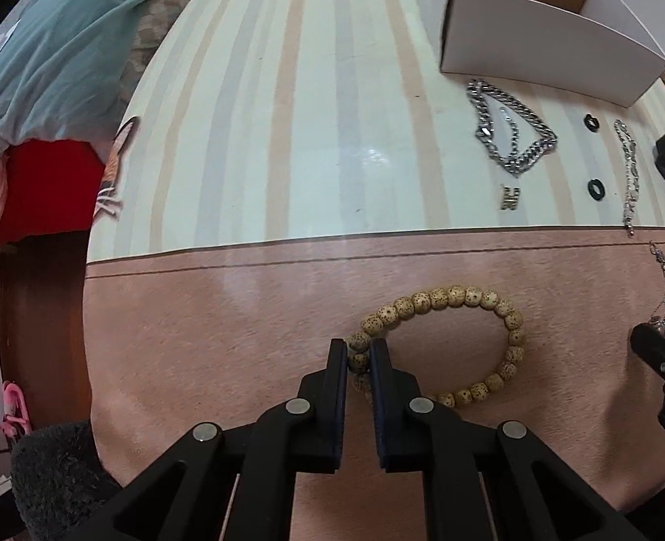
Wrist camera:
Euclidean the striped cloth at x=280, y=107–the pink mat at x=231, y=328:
136 millimeters
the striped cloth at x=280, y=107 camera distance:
170 millimeters
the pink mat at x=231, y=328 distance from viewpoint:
153 millimeters
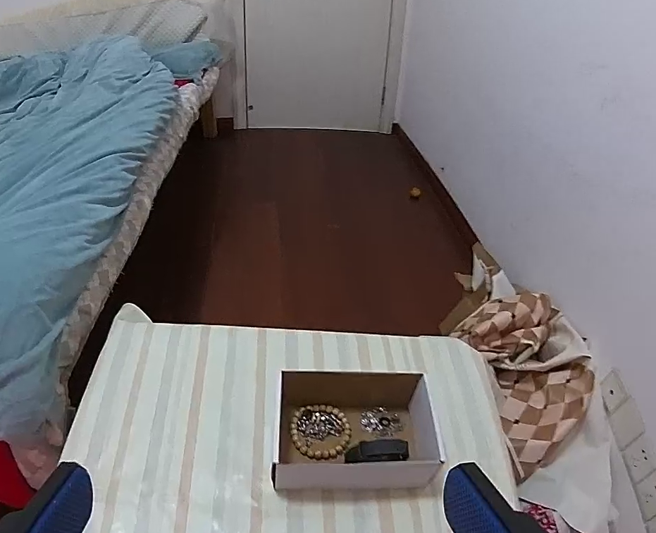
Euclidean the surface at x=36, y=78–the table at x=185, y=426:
1731 millimeters
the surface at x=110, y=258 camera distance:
745 millimeters
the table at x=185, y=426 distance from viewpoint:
484 millimeters
